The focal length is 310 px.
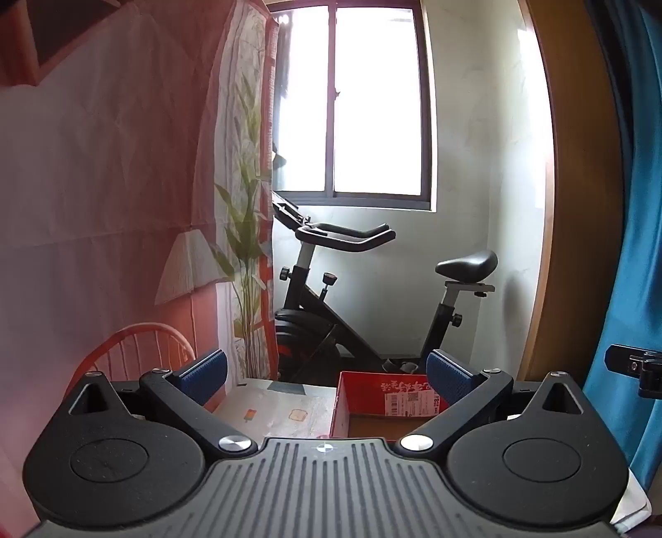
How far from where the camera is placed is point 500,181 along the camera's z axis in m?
1.125

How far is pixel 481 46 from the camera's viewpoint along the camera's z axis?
1.064m

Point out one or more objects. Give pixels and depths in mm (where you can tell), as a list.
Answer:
- red box (343,409)
- table (269,407): 707 mm
- exercise bike (332,321): 1191 mm

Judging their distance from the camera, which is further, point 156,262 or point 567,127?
point 567,127

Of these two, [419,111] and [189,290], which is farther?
[419,111]

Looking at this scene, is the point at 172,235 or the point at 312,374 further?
the point at 312,374

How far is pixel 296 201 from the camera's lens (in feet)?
4.980

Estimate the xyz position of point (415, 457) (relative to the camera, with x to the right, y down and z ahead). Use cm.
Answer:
(1.9, 3.8, 5.6)

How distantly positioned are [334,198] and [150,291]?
3.886 feet

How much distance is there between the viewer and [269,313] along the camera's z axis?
1055 mm

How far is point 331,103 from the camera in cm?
139.9

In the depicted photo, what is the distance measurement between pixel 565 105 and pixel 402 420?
0.993 meters

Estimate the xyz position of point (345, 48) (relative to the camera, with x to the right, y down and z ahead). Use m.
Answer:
(0.103, -1.247, 1.331)

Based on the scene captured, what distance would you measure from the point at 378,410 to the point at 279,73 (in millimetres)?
1724

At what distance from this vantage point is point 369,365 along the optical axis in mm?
1193

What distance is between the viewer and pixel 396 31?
4.157 ft

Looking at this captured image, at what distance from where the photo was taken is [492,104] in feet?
3.688

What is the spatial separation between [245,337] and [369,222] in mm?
790
